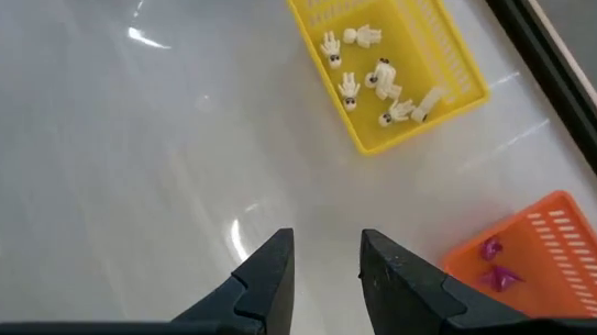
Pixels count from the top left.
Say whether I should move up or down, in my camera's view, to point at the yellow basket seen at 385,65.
Judging by the wrist camera, the tool tip reaches alignment with the yellow basket seen at 385,65 by moving up.
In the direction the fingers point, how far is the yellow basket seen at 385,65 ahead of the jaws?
Along the gripper's pointing direction, the yellow basket seen at 385,65 lies ahead of the fingertips by 0.241 metres.
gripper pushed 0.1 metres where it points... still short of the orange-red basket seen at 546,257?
Yes.
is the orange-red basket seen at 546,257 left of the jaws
No.
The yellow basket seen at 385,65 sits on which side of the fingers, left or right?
With the gripper as reference, the yellow basket seen at 385,65 sits to the right.
